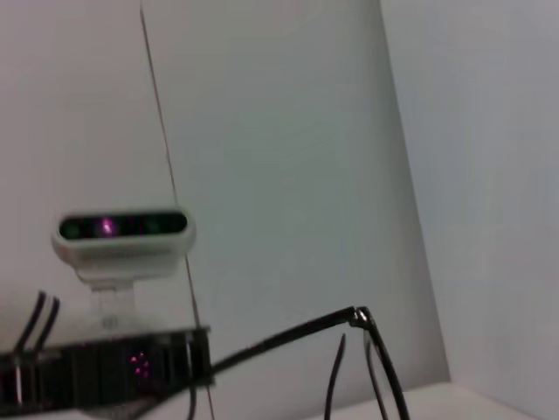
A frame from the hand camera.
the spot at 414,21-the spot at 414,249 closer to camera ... the spot at 414,21
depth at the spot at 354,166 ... 31.4 inches
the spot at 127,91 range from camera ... 26.9 inches
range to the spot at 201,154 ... 28.2 inches
